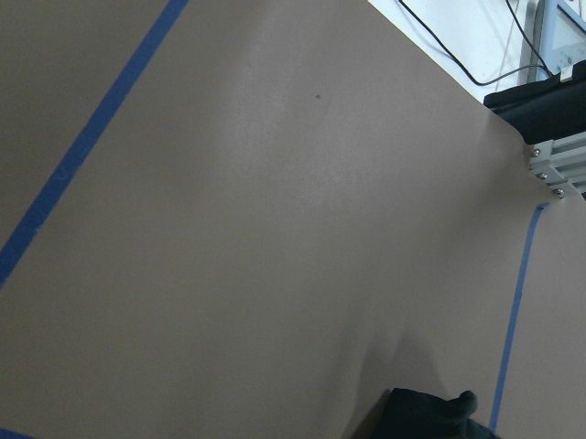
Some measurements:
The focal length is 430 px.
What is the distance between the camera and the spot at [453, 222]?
around 393 mm

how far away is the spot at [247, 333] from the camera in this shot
around 283 mm

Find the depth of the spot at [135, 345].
around 249 mm

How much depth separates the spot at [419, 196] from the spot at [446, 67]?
around 205 mm

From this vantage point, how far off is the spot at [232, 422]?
around 269 mm

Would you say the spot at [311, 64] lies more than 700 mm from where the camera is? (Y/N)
N

